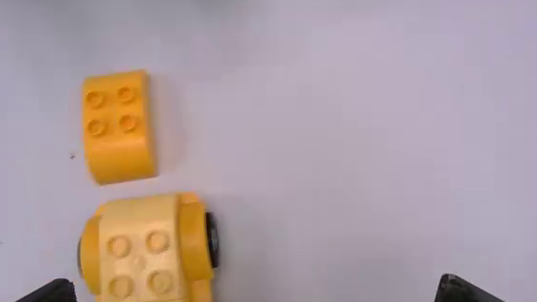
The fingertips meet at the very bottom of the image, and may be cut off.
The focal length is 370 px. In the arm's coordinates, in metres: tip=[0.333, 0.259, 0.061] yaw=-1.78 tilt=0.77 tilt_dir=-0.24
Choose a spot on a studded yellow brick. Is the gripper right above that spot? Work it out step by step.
Studded yellow brick: pixel (117, 122)
Going straight down, the gripper lands at: (251, 291)
Gap right in the image ~ -0.068 m
Gap up in the image ~ 0.082 m
Image right, in the arm's axes = (cos(yaw), sin(yaw)) = (cos(-1.78), sin(-1.78)) = (-0.208, -0.978)
Image up, in the arm's axes = (-sin(yaw), cos(yaw)) = (0.978, -0.208)
Move = gap right * image right + gap up * image up = -0.068 * (-0.208, -0.978) + 0.082 * (0.978, -0.208) = (0.094, 0.049) m
Goal = tip + move = (0.333, 0.259) + (0.094, 0.049) = (0.427, 0.308) m
Length of the move = sqrt(0.094**2 + 0.049**2) = 0.106 m
Lined up (within 0.02 m)? 0.106 >= 0.02, so no
